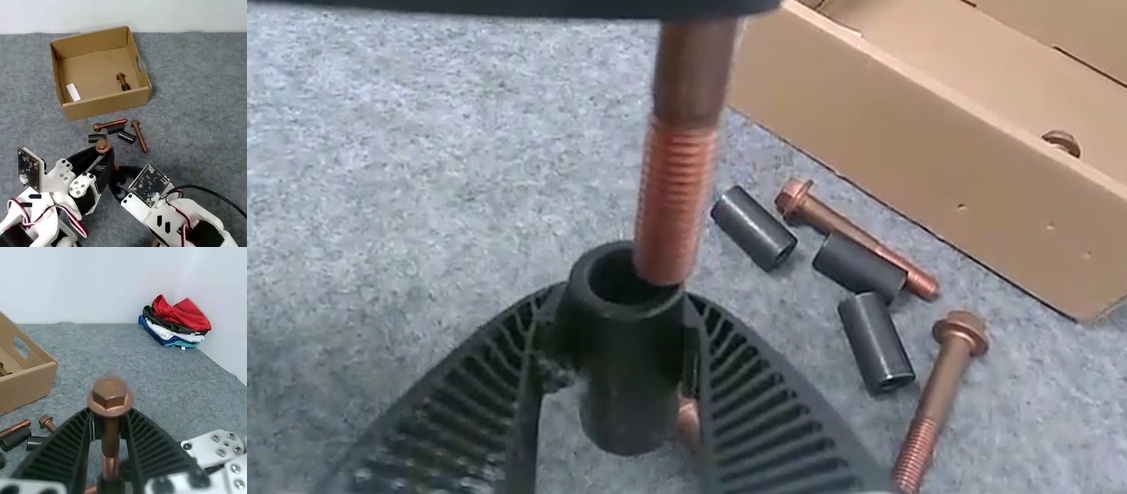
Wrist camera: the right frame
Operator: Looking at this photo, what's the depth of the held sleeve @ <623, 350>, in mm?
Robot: 112 millimeters
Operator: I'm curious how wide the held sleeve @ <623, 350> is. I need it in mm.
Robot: 22 millimeters
